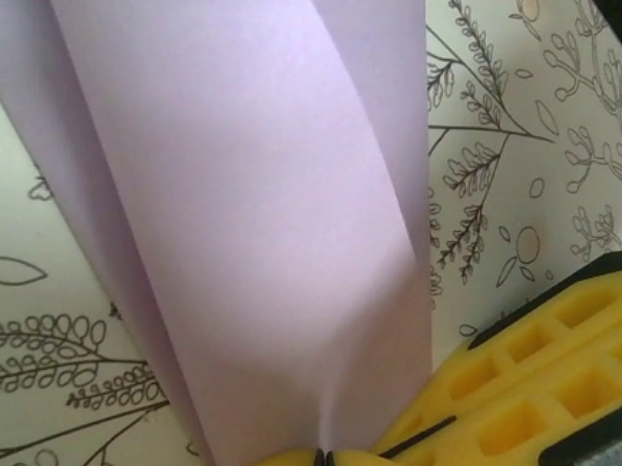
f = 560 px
point x=410, y=452 depth (from camera): 3.6 inches
farther object (the paper at x=241, y=182 | point x=429, y=399): point x=429, y=399
depth at point x=72, y=124: 2.9 inches
the paper at x=241, y=182 to point x=515, y=409 straight line: 2.1 inches
larger camera distance point x=562, y=336 or point x=78, y=148: point x=562, y=336
